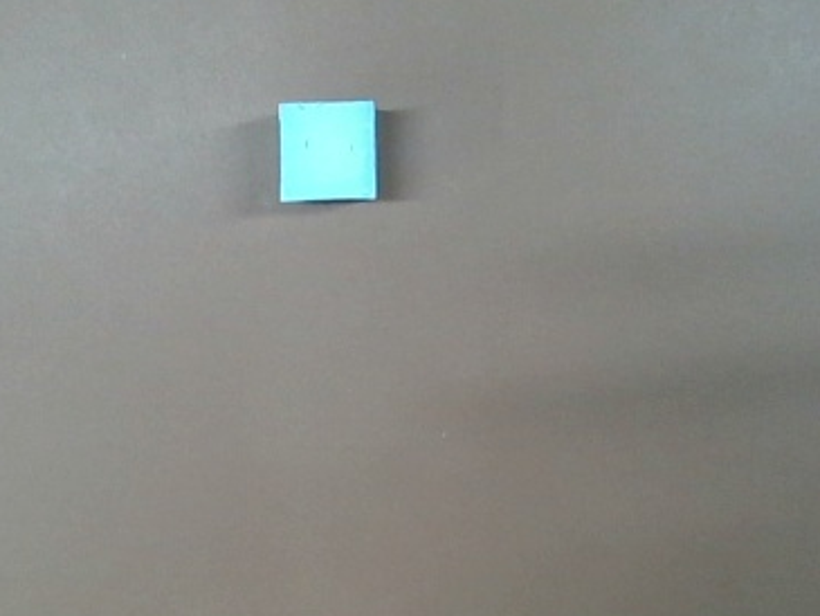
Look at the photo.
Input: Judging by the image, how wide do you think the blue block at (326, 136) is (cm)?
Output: ~5.8 cm.
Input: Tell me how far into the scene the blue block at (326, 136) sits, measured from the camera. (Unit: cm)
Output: ~53.7 cm.
